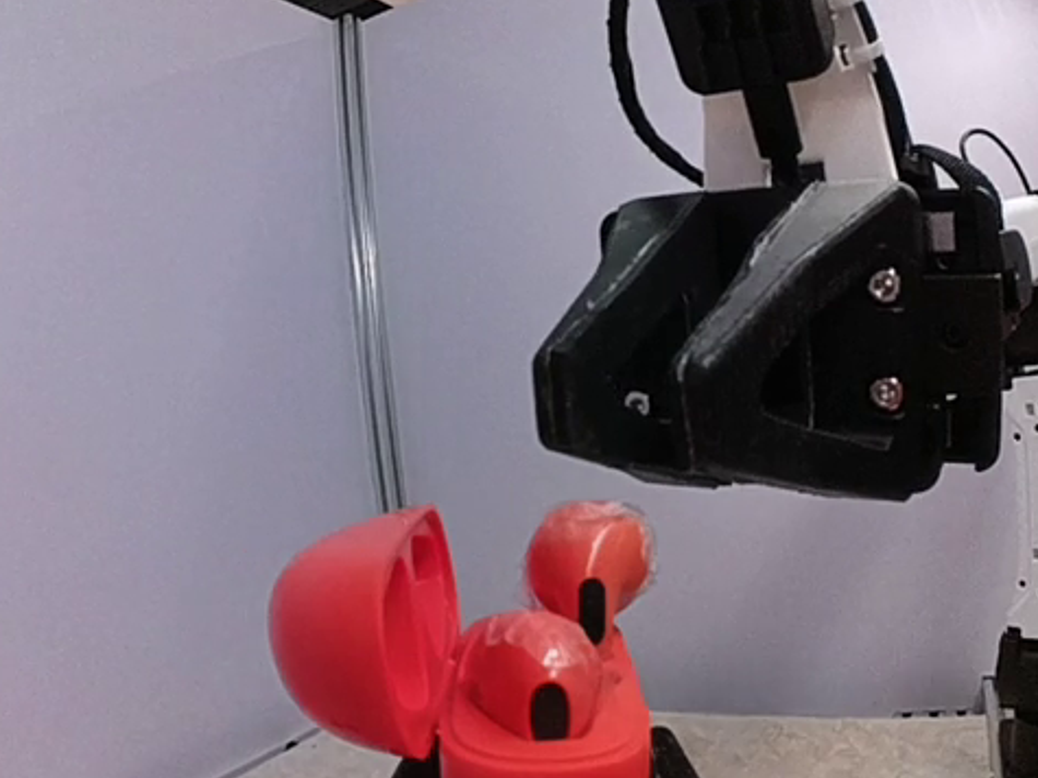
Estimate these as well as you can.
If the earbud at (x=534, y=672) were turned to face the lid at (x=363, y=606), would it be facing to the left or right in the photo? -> left
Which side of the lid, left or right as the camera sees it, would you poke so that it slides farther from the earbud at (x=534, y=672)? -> right
